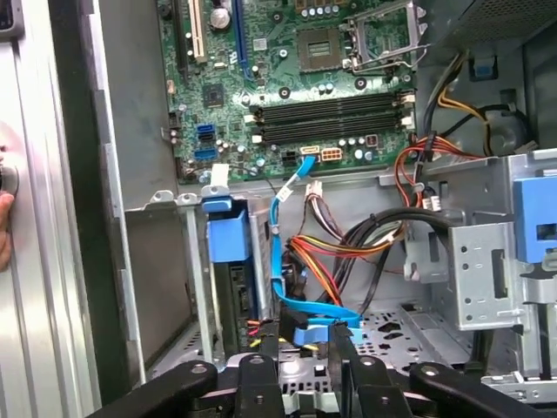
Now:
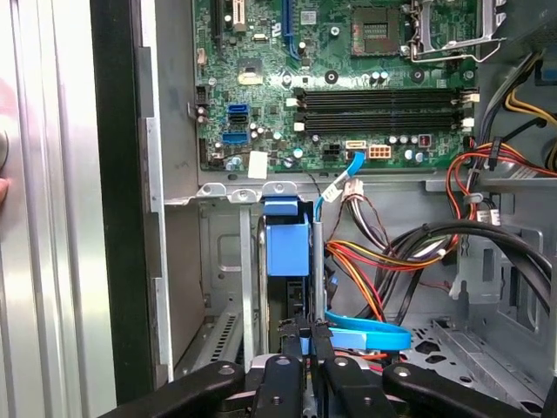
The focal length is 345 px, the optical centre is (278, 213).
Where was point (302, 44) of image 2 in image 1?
[255, 68]
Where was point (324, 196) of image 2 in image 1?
[278, 197]
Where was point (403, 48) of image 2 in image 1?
[345, 61]
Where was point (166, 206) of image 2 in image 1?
[127, 213]
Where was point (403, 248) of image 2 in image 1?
[356, 238]
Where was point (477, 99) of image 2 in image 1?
[412, 100]
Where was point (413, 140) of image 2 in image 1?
[361, 141]
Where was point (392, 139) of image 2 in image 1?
[341, 142]
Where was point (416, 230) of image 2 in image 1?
[366, 220]
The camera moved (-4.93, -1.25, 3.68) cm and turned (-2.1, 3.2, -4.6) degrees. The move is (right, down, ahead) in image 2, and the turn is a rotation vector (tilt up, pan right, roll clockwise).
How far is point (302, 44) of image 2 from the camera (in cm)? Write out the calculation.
Match in image 1: (255, 68)
Lens distortion: small
Corrected for the turn = (255, 68) rotated by (2.1, -3.2, 4.6) degrees = (248, 50)
Parallax in x = 248 - 302 = -54 px
Pixels from centre = 248 - 278 = -30 px
Depth = (focal length × move right - pixels from centre × move ahead) / parallax = (345 × (-4.93) - (-30) × 3.68) / (-54) = (-1700.85 - (-110.4)) / (-54) = -1590.45 / (-54) = 29.5 cm
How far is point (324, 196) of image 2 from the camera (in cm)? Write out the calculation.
Match in image 1: (278, 197)
Lens distortion: small
Corrected for the turn = (278, 197) rotated by (2.1, -3.2, 4.6) degrees = (261, 184)
Parallax in x = 261 - 324 = -63 px
Pixels from centre = 261 - 278 = -17 px
Depth = (focal length × move right - pixels from centre × move ahead) / parallax = (345 × (-4.93) - (-17) × 3.68) / (-63) = (-1700.85 - (-62.56)) / (-63) = -1638.29 / (-63) = 26.0 cm
